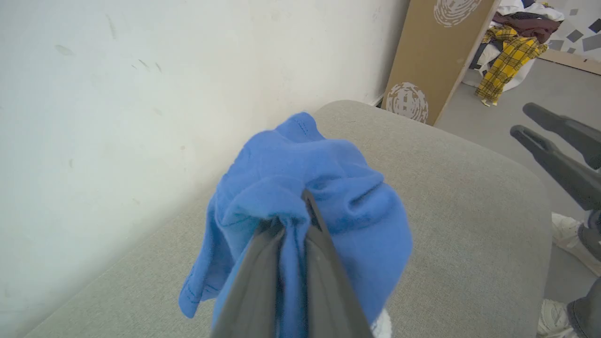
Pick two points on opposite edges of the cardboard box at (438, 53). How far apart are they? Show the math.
Actual span ≈ 25.7 cm
Endpoints: (399, 40), (468, 63)
Span in the image = sqrt((468 - 399)^2 + (63 - 40)^2) = 73 px
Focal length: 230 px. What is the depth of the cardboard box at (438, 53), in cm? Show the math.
Distance from the camera = focal length * actual span / span in the image = 230 * 25.7 / 73 = 81.0 cm
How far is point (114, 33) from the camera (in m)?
0.295
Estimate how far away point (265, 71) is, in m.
0.525
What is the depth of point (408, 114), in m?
1.007
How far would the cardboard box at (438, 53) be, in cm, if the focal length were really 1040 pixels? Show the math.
Distance from the camera = focal length * actual span / span in the image = 1040 * 25.7 / 73 = 366.1 cm
